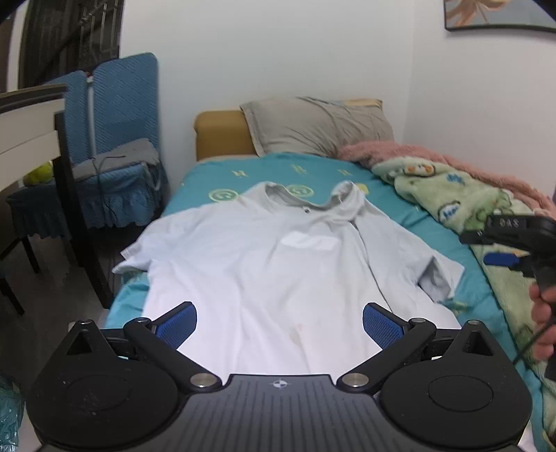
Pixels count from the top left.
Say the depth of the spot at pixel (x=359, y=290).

34.1 centimetres

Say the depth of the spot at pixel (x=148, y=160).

88.0 centimetres

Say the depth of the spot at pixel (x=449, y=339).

7.9 centimetres

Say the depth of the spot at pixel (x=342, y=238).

44.8 centimetres

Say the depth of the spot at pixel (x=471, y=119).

77.5 centimetres

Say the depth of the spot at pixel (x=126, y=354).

8.0 centimetres

